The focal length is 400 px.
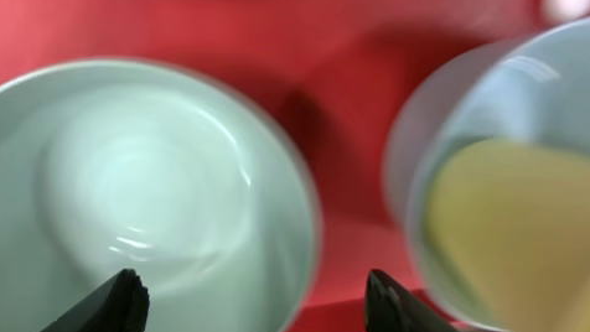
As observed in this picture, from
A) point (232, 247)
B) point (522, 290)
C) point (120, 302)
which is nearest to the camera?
point (120, 302)

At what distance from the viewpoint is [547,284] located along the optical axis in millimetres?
115

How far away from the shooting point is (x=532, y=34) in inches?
6.94

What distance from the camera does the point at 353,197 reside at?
0.184 meters

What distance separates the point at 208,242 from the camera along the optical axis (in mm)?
169

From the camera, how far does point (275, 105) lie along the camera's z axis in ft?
0.530

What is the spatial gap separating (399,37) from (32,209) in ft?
0.513

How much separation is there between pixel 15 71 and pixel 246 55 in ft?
0.277

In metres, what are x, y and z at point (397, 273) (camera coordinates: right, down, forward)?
(0.050, 0.052, 0.205)

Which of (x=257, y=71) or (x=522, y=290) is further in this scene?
(x=257, y=71)

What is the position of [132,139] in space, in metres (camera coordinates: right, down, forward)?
(-0.062, -0.010, 0.147)

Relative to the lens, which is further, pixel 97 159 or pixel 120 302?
pixel 97 159

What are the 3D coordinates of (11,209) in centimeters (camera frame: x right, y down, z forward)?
(-9.8, 1.5, 13.0)

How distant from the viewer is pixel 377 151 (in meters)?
0.179

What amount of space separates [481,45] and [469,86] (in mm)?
38

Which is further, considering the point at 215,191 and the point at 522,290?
the point at 215,191

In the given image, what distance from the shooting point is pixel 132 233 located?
0.163 metres

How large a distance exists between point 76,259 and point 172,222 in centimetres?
4.3

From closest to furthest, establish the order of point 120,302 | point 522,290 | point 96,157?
point 120,302
point 522,290
point 96,157

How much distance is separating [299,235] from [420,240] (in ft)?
0.156

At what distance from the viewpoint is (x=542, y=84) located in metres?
0.167

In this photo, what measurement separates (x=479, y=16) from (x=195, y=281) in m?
0.161

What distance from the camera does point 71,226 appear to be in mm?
156
